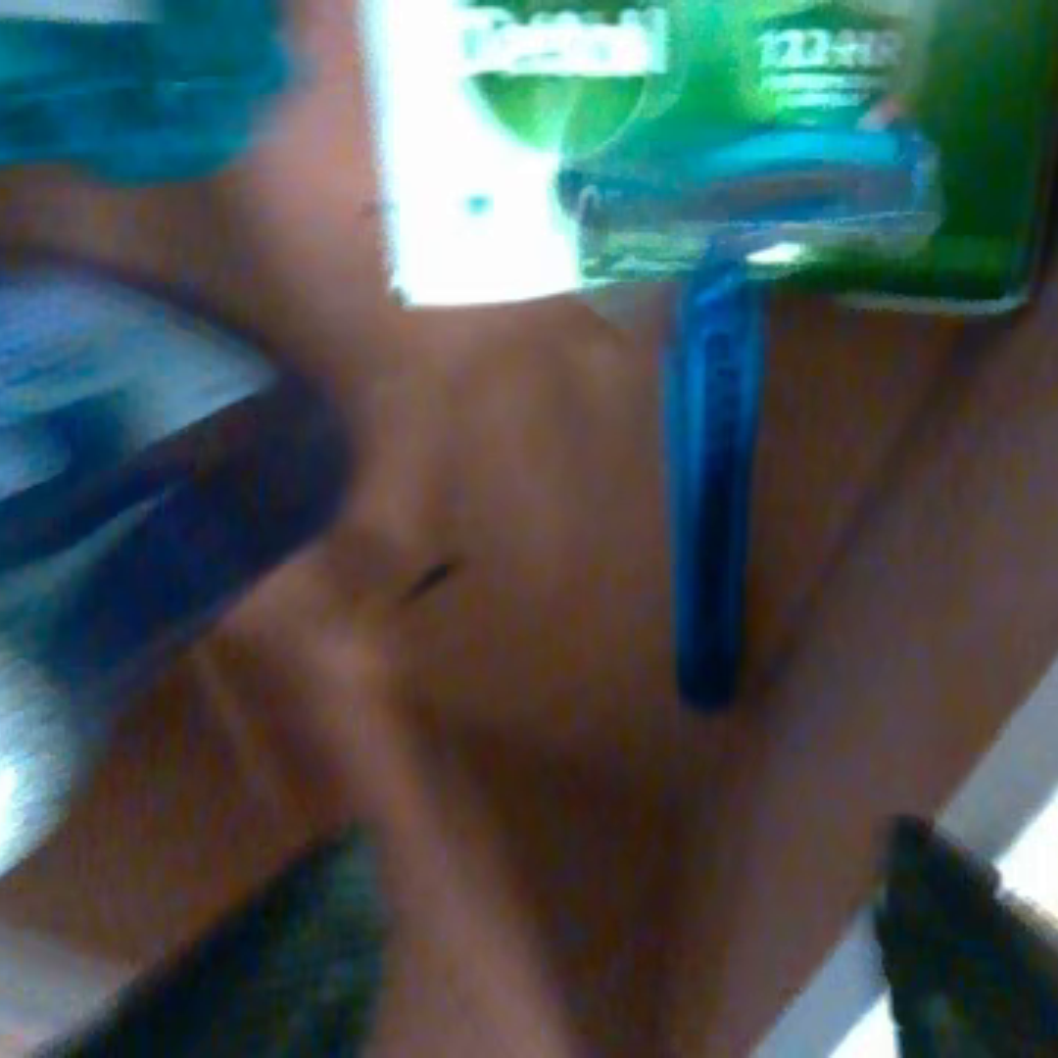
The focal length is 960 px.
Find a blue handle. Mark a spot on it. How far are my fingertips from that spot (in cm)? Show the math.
Where the fingertips would meet: pixel (628, 869), depth ≈ 9.5 cm
Blue handle: pixel (715, 357), depth ≈ 14.5 cm
Ahead = object depth - fingertip depth = 14.5 - 9.5 = 5.0 cm
Right of the fingertips ≈ 1.3 cm
Down from the fingertips ≈ -6.0 cm
Distance = √(ahead² + right² + down²) = √(5.0² + 1.3² + (-6.0)²) = 7.9 cm
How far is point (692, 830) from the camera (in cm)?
19.0
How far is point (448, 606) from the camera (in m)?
0.192
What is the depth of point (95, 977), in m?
0.131
